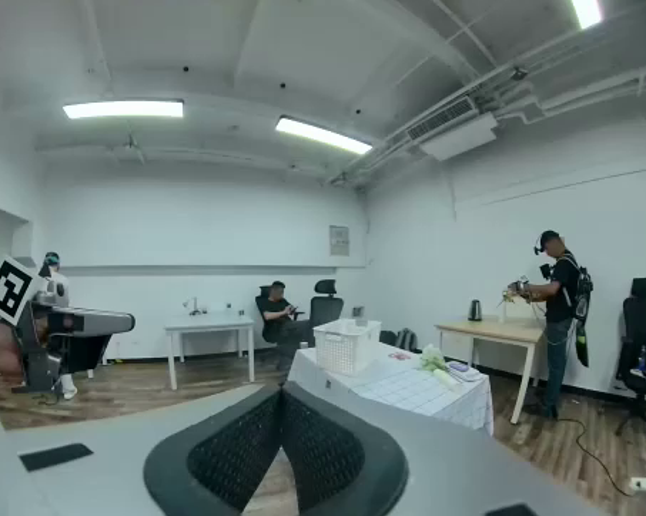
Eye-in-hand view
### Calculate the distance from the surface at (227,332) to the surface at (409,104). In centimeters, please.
They're about 419 centimetres apart.

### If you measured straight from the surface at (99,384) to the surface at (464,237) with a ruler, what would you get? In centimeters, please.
I get 506 centimetres.

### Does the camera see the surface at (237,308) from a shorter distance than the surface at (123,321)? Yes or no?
No.

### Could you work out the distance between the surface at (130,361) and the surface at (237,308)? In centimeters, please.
About 186 centimetres apart.

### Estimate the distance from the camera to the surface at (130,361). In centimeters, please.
It's roughly 216 centimetres from the lens.

